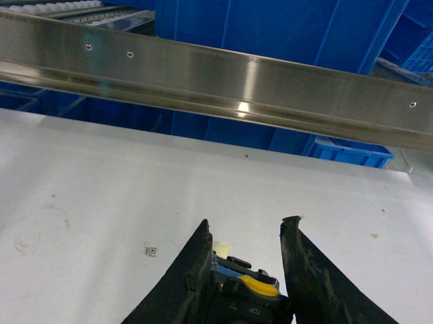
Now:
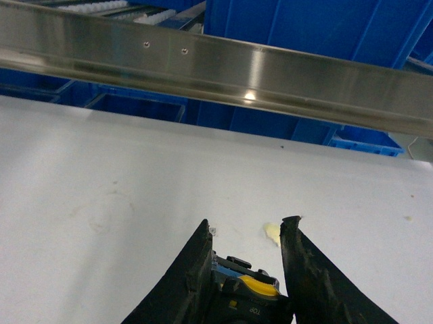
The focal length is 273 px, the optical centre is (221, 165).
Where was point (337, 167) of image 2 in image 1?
[305, 179]
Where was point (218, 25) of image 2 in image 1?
[168, 27]
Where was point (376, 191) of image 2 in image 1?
[345, 205]
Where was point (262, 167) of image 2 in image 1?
[222, 178]
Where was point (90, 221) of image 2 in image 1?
[16, 240]
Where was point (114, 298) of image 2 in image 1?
out of view
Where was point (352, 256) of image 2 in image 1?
hidden
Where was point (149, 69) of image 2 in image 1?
[94, 73]
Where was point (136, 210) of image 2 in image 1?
[71, 228]
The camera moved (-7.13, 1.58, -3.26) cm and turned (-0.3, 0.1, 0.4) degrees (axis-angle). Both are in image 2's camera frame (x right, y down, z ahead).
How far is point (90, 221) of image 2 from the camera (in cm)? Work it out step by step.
In image 1: (16, 240)
Lens distortion: small
Corrected for the turn = (16, 240) rotated by (0.3, -0.1, -0.4) degrees = (16, 240)
Disparity in x = 16 − 90 = -74 px
Pixels from centre = 16 − 221 = -205 px
Depth = (focal length × move right − pixels from centre × move ahead) / disparity = (273 × (-7.13) − (-205) × (-3.26)) / (-74) = (-1946.49 − 668.3) / (-74) = -2614.79 / (-74) = 35.3 cm
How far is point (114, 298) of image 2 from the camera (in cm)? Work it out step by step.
In image 1: out of view, so can't triangulate
Estimated depth ≈ 28.7 cm
